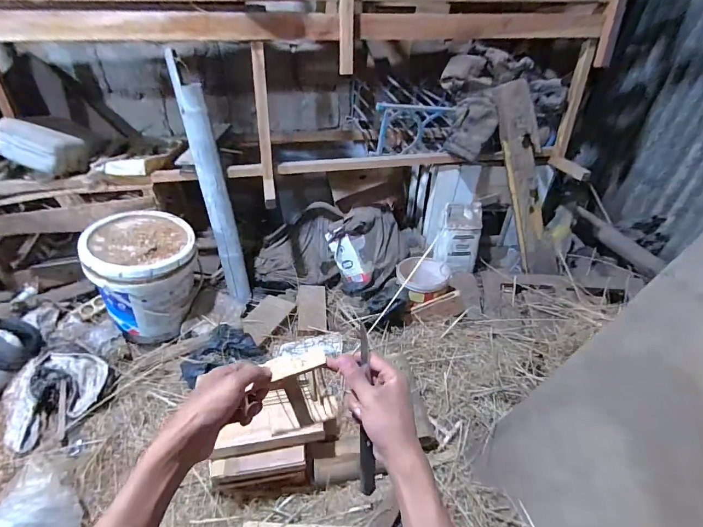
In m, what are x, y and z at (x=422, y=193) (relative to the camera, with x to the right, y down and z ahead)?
(0.285, -0.282, 1.514)

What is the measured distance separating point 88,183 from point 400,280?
101.7 centimetres

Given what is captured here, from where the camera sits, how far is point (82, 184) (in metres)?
1.122

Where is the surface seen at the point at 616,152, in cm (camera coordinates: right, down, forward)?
(119.0, -49.8, 170.0)

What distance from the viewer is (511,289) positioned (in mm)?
1325

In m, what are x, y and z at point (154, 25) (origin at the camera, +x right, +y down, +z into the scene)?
(-0.489, -0.591, 0.929)

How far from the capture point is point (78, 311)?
47.42 inches

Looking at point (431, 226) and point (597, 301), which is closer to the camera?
point (597, 301)

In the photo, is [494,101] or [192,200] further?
[192,200]

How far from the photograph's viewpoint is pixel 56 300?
1190 mm

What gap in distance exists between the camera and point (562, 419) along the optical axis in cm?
73.7

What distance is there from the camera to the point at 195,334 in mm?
1194

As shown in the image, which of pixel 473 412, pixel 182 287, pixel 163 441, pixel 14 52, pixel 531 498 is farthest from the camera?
pixel 14 52

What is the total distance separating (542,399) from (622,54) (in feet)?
5.396

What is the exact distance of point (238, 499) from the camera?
2.779ft

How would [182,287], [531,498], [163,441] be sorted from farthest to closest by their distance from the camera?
[182,287]
[531,498]
[163,441]

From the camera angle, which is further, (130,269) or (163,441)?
(130,269)

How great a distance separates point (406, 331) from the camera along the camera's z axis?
115.8 cm

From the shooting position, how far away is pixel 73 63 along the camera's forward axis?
4.482 ft

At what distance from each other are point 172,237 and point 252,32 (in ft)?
2.023

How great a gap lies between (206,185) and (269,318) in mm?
463

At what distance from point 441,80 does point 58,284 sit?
1.567 meters

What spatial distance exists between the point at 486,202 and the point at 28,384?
1.580 metres
